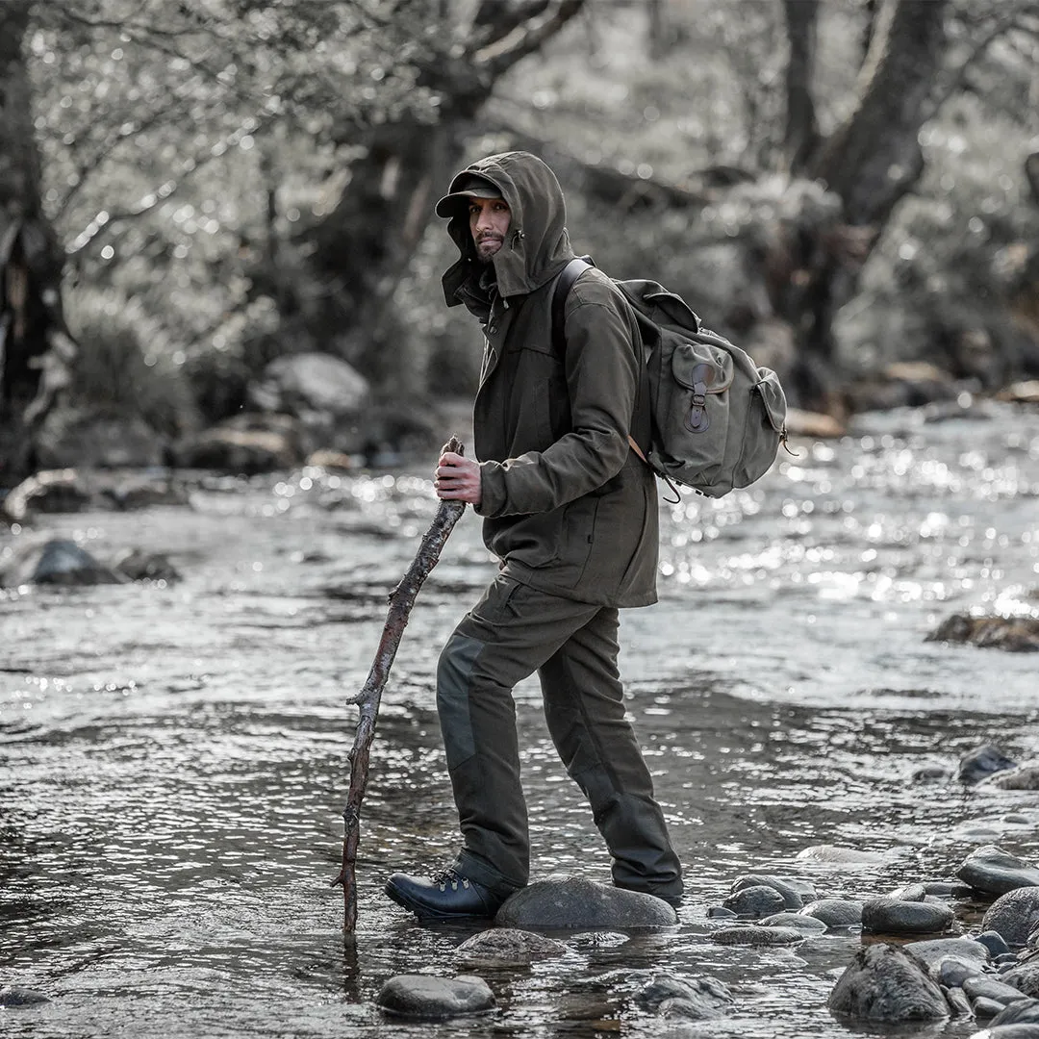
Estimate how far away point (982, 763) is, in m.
12.883
